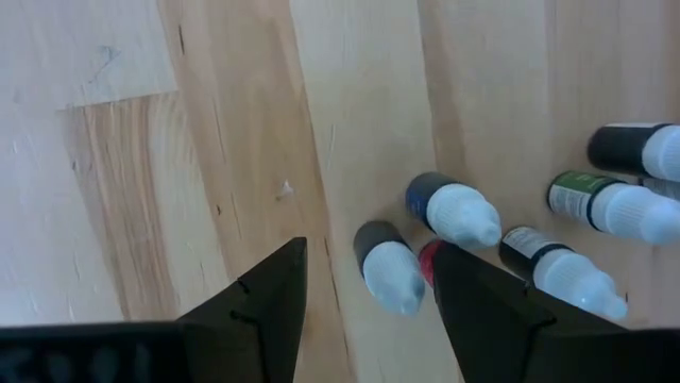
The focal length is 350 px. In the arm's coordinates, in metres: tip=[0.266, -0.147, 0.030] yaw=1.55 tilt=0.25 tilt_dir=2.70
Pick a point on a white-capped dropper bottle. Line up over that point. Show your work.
White-capped dropper bottle: pixel (617, 206)
Where the gripper would land: (374, 254)
Gap right in the picture ≈ 0.075 m
Gap up in the picture ≈ 0.016 m
Picture right, in the arm's axes = (cos(yaw), sin(yaw)) = (cos(1.55), sin(1.55)) = (0.021, 1.000)
Picture up, in the arm's axes = (-sin(yaw), cos(yaw)) = (-1.000, 0.021)
Move = gap right × picture right + gap up × picture up = 0.075 × (0.021, 1.000) + 0.016 × (-1.000, 0.021) = (-0.014, 0.075) m
New position = tip + move = (0.266, -0.147) + (-0.014, 0.075) = (0.252, -0.072) m
Length of the move = √((-0.014)² + 0.075²) = 0.076 m
Lined up before the move (within 0.02 m)? 0.076 ≥ 0.02, so no
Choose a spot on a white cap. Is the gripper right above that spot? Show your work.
White cap: pixel (463, 219)
Where the gripper would land: (374, 254)
Gap right in the picture ≈ 0.022 m
Gap up in the picture ≈ 0.014 m
Picture right, in the arm's axes = (cos(yaw), sin(yaw)) = (cos(1.55), sin(1.55)) = (0.021, 1.000)
Picture up, in the arm's axes = (-sin(yaw), cos(yaw)) = (-1.000, 0.021)
Move = gap right × picture right + gap up × picture up = 0.022 × (0.021, 1.000) + 0.014 × (-1.000, 0.021) = (-0.014, 0.022) m
New position = tip + move = (0.266, -0.147) + (-0.014, 0.022) = (0.252, -0.125) m
Length of the move = √((-0.014)² + 0.022²) = 0.026 m
Lined up (within 0.02 m)? 0.026 ≥ 0.02, so no
